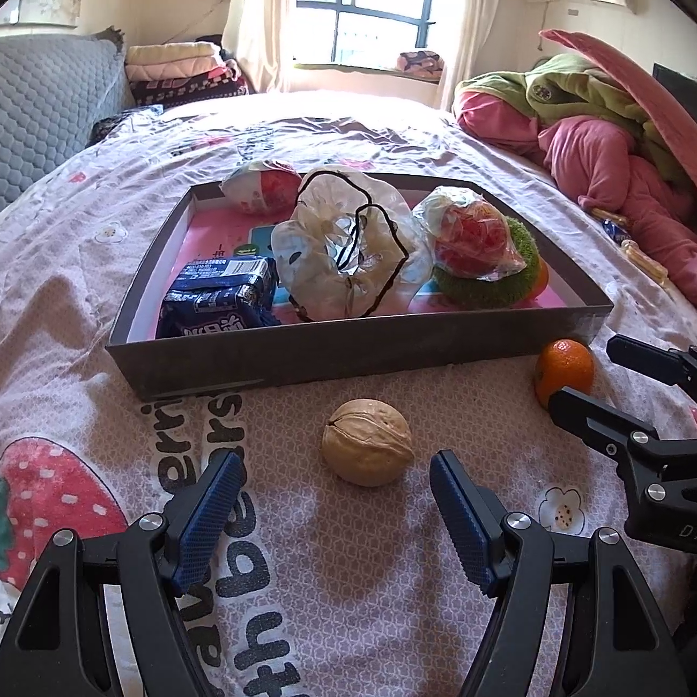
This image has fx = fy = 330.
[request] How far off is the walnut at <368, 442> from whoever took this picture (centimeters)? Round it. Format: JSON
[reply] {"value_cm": 11}
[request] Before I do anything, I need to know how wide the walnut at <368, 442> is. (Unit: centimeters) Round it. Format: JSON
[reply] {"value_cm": 3}
